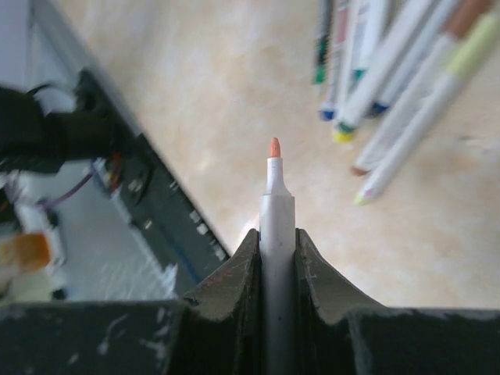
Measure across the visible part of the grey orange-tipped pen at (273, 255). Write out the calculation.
Real size ≈ 1.1 cm
Endpoints: (260, 256), (294, 255)
Size in pixels = √((294 − 260)² + (256 − 255)²) = 34 px
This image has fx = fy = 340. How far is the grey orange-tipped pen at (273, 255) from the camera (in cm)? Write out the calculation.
Depth = focal length × real size / size in pixels = 340 × 1.1 / 34 = 11.0 cm
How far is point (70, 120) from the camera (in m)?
0.381
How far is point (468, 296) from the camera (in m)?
0.196
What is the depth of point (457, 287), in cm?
20.0
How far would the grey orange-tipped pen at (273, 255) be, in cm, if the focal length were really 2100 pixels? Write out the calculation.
Depth = focal length × real size / size in pixels = 2100 × 1.1 / 34 = 67.9 cm
